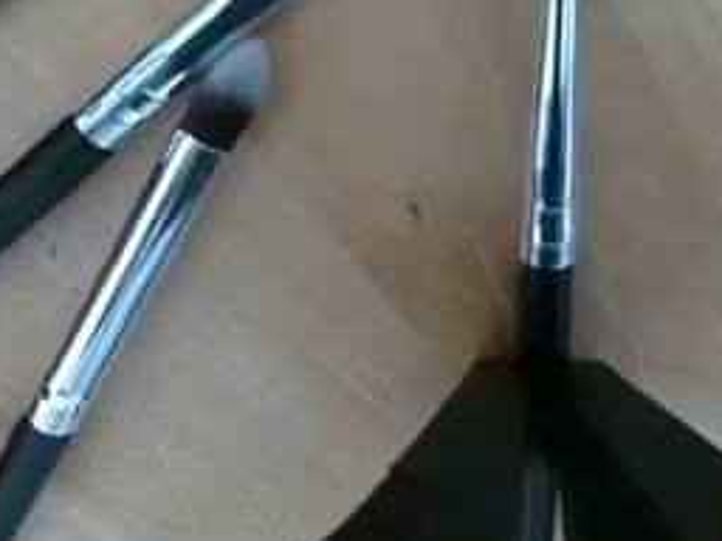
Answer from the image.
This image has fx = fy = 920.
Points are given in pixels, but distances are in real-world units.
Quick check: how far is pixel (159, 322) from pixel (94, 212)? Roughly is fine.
10 mm
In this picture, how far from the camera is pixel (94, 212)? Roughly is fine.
68 mm, roughly.
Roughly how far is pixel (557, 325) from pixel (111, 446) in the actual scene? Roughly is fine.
38 mm or so.
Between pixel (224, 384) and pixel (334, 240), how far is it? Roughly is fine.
Just about 15 mm.
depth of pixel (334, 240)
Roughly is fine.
It's roughly 71 mm from the lens.
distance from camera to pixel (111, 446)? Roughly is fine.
Around 77 mm.
